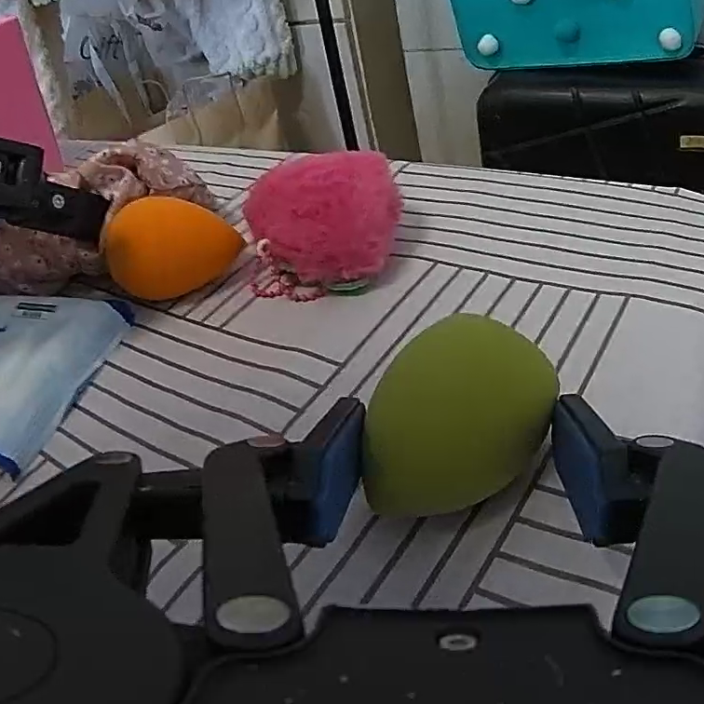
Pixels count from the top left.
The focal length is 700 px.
With y measured upward from the image's bottom edge, is the y of the fuzzy pink pom-pom greater than the y of the green sponge at x=462, y=404?
Answer: yes
Where, left or right, would the green sponge at x=462, y=404 be in a left-right mirrored copy of the picture?
Answer: left
A laser rangefinder at the camera fires one pulse that strikes both the fuzzy pink pom-pom and the green sponge at x=462, y=404. Does the reflection off the fuzzy pink pom-pom come back later?
Answer: yes
Moving straight from the camera at a steady speed, which of the green sponge at x=462, y=404 or the fuzzy pink pom-pom would be reached later?
Answer: the fuzzy pink pom-pom
To keep a tool well away from the orange sponge at x=167, y=249, on which side of the fuzzy pink pom-pom should it wait, left or right in the image?
Answer: right
Imagine showing someone this image flipped left-to-right; which object would they see farther right, the fuzzy pink pom-pom or the orange sponge at x=167, y=249?
Answer: the orange sponge
